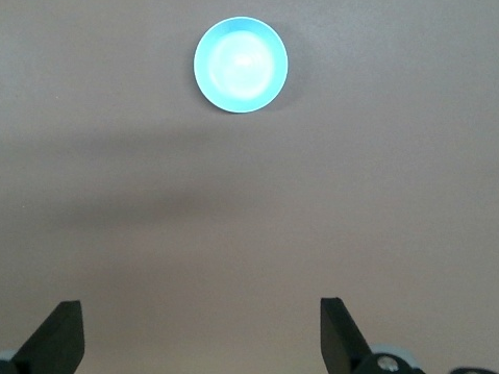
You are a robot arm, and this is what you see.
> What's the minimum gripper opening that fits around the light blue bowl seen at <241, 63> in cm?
roughly 12.3 centimeters
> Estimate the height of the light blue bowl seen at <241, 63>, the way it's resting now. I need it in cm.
Its top is 1.6 centimeters up.
